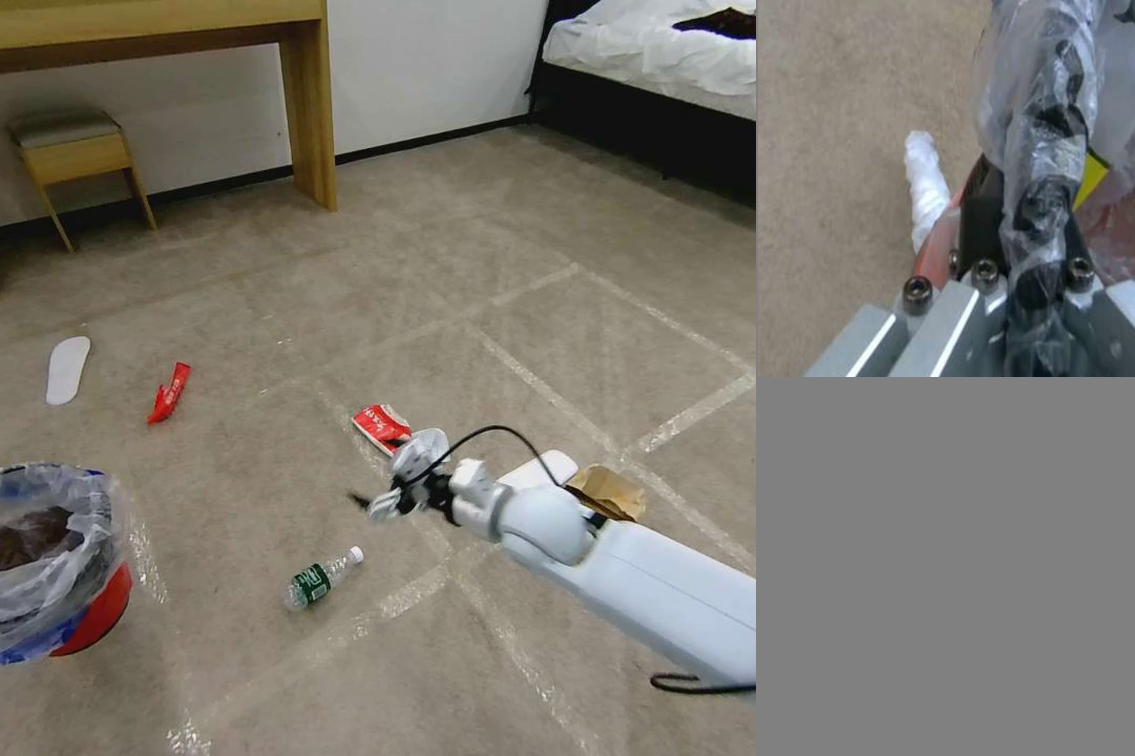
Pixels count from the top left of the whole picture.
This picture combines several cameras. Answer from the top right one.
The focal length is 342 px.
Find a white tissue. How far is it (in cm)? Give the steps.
Location: (928, 183)
Edge pixels: (910, 192), (948, 189)
Apparent size = sqrt((948 - 910)^2 + (192 - 189)^2) = 38 px
Physical size: about 4.9 cm
Depth = focal length * physical size / apparent size = 342 * 4.9 / 38 = 44.1 cm
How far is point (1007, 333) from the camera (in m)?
0.10
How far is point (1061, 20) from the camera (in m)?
0.10
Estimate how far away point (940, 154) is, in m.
0.51
